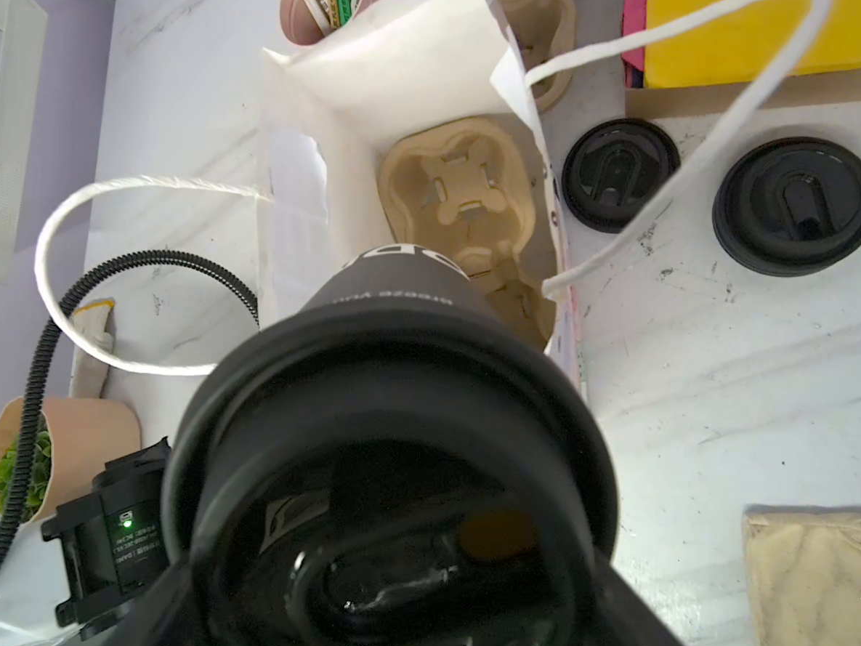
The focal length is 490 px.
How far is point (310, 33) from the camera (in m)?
0.479
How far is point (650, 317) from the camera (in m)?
0.390
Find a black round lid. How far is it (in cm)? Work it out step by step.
Position in the image: (795, 199)
Endpoints: (795, 137), (795, 275)
Apparent size = 275 − 137 = 138 px
Physical size ≈ 8.8 cm
Distance from the camera = focal length × physical size ÷ apparent size = 490 × 8.8 ÷ 138 = 31.2 cm
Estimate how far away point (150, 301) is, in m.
0.667
